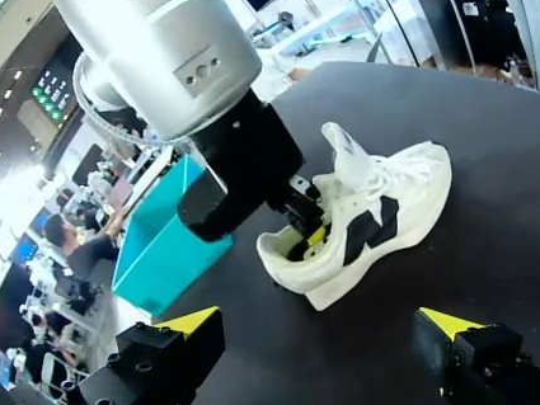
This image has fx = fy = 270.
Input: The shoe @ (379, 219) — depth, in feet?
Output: The shoe @ (379, 219) lies at roughly 1.0 ft from the camera.
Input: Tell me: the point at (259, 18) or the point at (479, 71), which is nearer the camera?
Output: Looking at the point at (259, 18) and the point at (479, 71), the camera sits closer to the point at (479, 71).
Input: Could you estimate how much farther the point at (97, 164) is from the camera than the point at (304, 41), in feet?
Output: The additional distance from the camera to the point at (97, 164), beyond the point at (304, 41), is 13.2 ft.
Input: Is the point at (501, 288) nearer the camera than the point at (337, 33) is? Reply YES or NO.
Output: YES
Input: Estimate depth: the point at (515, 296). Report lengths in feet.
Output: The camera sees the point at (515, 296) at a depth of 0.6 ft.
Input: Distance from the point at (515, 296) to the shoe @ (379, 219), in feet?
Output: The 3D distance between the shoe @ (379, 219) and the point at (515, 296) comes to 0.6 ft.
